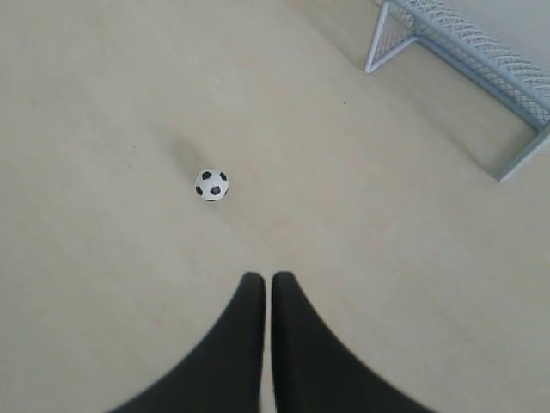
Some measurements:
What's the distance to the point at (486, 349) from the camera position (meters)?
Roughly 0.387 m.
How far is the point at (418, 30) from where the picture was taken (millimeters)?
Close to 524 mm.
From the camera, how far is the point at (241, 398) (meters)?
Roughly 0.061 m.
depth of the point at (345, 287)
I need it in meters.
Looks like 0.414 m.
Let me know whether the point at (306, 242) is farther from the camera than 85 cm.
Nope.
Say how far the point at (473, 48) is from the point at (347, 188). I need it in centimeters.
About 17.6 cm.
